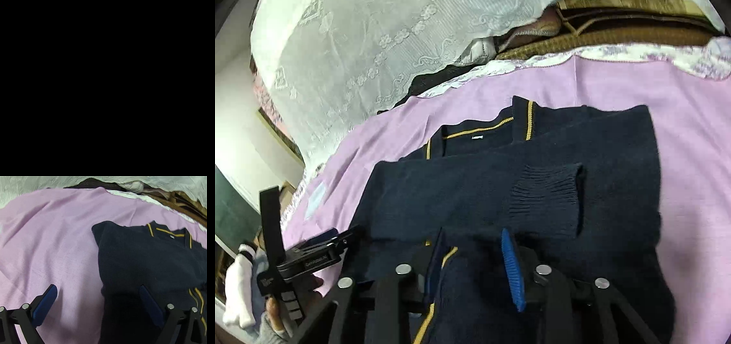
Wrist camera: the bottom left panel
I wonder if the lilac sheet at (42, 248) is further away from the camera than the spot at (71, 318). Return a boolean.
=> true
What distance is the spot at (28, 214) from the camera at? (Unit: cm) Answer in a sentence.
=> The distance between the lens and the spot at (28, 214) is 17.2cm.
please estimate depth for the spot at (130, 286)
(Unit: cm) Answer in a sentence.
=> The spot at (130, 286) appears at a camera distance of 11.7cm.
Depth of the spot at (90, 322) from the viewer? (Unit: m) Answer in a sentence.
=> Looking through the camera, the spot at (90, 322) is about 0.100m away.
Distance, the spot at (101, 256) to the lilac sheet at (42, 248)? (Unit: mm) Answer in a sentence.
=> The Euclidean distance from the spot at (101, 256) to the lilac sheet at (42, 248) measures 106mm.
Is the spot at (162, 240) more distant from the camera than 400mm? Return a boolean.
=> false
